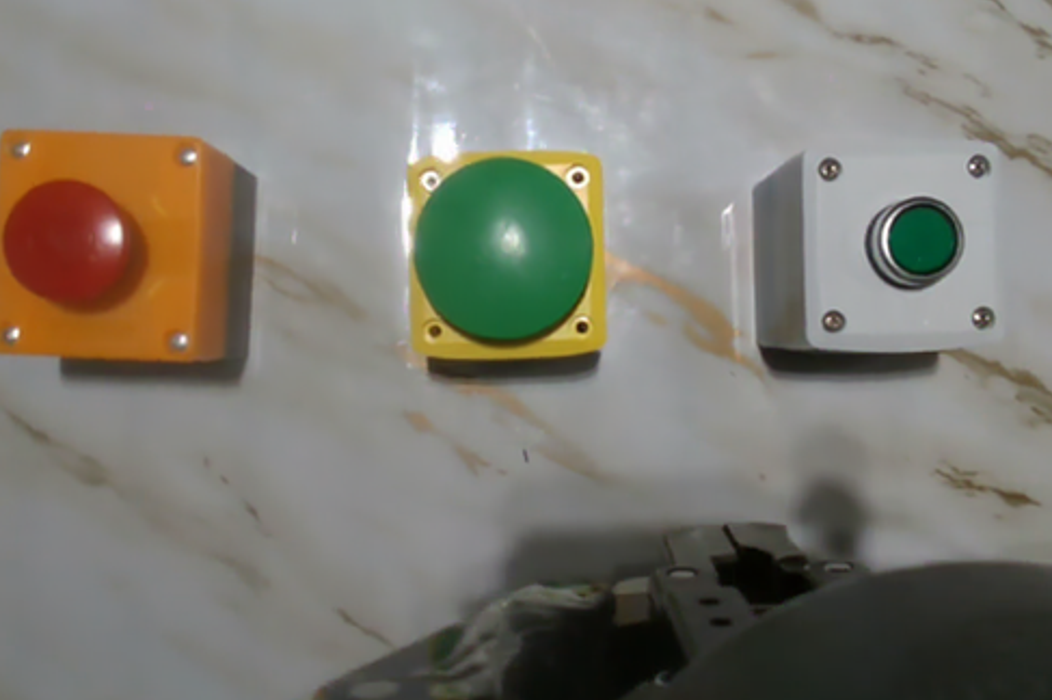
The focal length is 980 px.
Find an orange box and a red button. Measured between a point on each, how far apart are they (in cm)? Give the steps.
Orange box: pixel (165, 176), depth ≈ 34.3 cm
Red button: pixel (70, 240), depth ≈ 32.1 cm
Gap across the image ≈ 3.3 cm
Depth gap = 34.3 - 32.1 = 2.2 cm
Total distance = √(gap across the image² + depth gap²) = √(3.3² + 2.2²) = 4.0 cm
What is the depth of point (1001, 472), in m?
0.42
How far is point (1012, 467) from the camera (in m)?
0.42
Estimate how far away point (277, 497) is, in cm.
40.6
